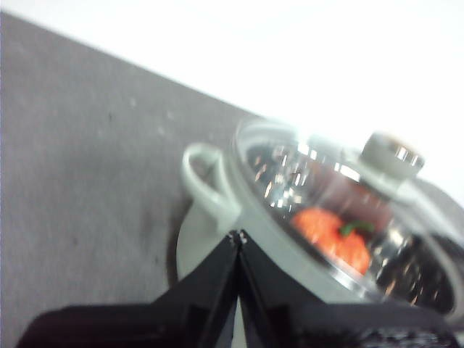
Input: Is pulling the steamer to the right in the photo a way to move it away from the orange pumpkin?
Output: No
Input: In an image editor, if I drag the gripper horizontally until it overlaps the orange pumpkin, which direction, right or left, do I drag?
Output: Right
